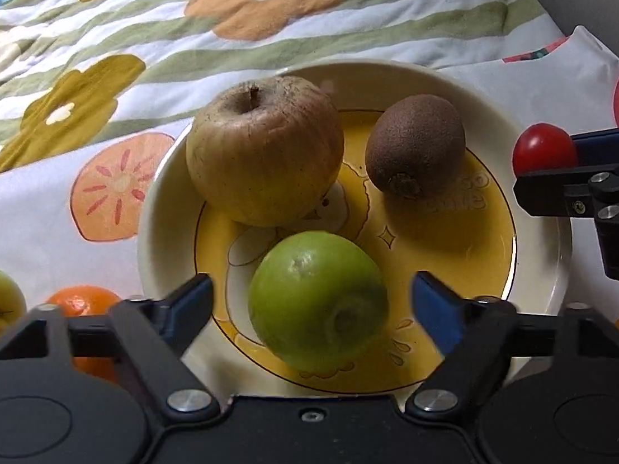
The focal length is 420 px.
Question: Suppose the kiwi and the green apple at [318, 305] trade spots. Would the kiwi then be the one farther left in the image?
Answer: yes

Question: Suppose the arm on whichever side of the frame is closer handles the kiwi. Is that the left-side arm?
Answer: no

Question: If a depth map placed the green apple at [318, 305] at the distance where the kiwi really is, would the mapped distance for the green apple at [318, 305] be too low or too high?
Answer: too high

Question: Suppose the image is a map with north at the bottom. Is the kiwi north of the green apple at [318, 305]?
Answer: no

